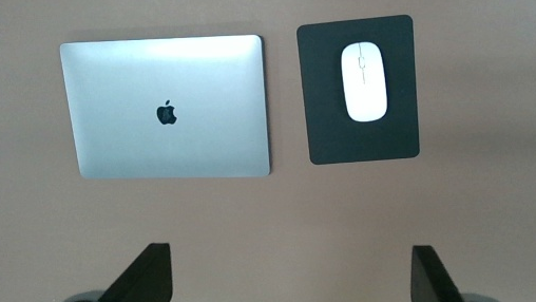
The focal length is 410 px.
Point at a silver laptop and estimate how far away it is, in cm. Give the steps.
Location: (164, 108)
Edge pixels: (70, 113), (265, 105)
Span in the image = √((265 − 70)² + (113 − 105)²) = 195 px
Real span ≈ 30.6 cm
Distance from the camera = focal length × real span ÷ span in the image = 410 × 30.6 ÷ 195 = 64.3 cm
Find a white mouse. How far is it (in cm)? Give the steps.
Location: (363, 78)
Edge pixels: (359, 42), (369, 120)
Span in the image = √((369 − 359)² + (120 − 42)²) = 79 px
Real span ≈ 11.2 cm
Distance from the camera = focal length × real span ÷ span in the image = 410 × 11.2 ÷ 79 = 58.1 cm
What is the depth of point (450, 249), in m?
0.642
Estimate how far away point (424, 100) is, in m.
0.597
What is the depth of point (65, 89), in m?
0.626
